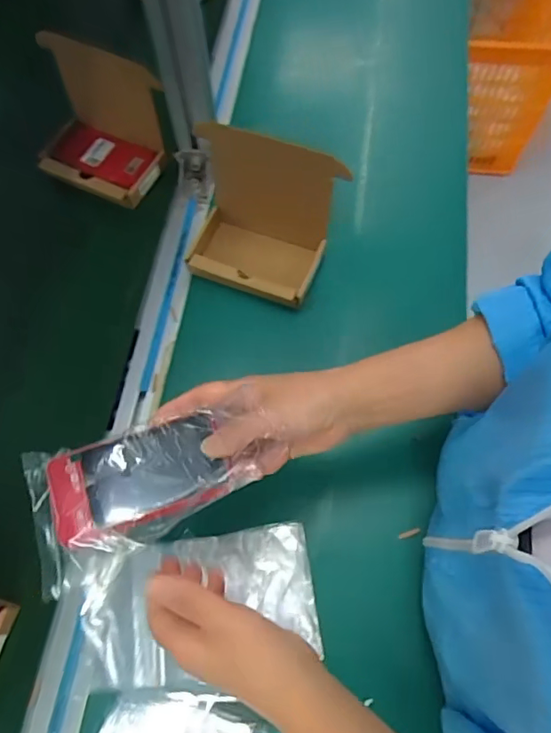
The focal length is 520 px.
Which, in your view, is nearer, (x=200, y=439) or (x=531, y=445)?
(x=531, y=445)

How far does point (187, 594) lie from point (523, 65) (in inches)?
64.82

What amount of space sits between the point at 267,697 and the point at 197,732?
0.513 feet

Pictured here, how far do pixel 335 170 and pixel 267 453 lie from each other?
0.282 m

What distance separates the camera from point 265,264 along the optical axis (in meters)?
0.611

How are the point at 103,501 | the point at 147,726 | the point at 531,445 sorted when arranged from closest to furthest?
the point at 531,445
the point at 103,501
the point at 147,726

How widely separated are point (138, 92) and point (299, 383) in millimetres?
424

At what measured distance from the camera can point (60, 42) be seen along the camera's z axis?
57.0cm

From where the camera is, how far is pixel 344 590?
44.4 cm

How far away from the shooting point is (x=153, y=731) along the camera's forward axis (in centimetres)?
40.1

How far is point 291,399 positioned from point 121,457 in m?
0.126

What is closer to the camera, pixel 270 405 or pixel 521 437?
pixel 521 437

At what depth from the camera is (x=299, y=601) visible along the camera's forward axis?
0.441 meters

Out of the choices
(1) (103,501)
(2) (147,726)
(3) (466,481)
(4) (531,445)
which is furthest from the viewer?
(2) (147,726)

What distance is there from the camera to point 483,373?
0.350 m

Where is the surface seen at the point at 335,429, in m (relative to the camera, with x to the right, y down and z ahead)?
(0.042, 0.044, 0.363)

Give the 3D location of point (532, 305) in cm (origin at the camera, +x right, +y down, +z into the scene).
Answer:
(17.4, -4.1, 35.0)

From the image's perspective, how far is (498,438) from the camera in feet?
0.914

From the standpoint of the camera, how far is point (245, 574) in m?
0.447

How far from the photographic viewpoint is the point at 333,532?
462 mm

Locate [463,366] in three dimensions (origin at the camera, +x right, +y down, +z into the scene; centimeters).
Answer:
(12.8, 0.0, 35.2)

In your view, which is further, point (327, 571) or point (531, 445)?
point (327, 571)
